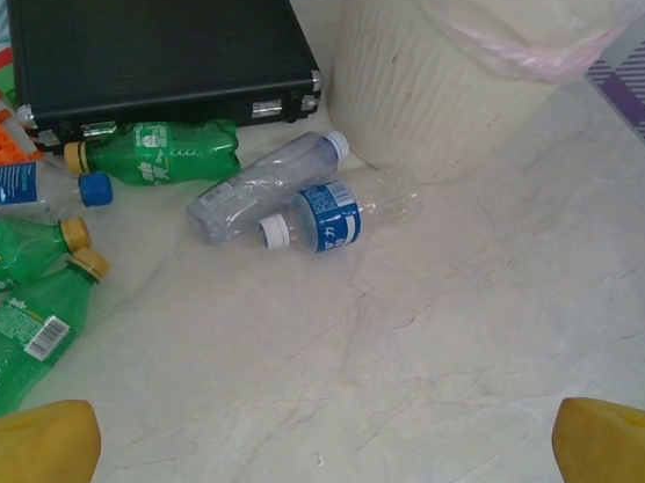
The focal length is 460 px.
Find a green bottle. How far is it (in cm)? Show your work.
Location: (154, 153)
Endpoints: (64, 158), (237, 149)
Apparent span = √((237 - 64)² + (158 - 149)²) = 173 px
Actual span ≈ 16.0 cm
Distance = focal length · actual span / apparent span = 460 · 16.0 / 173 = 42.5 cm
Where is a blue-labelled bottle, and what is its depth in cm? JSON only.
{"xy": [334, 214], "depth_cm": 42.0}
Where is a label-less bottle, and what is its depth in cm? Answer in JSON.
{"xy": [261, 188], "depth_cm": 43.3}
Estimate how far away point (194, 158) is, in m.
0.438
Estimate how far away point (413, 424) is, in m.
0.412
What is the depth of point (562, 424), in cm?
9.2
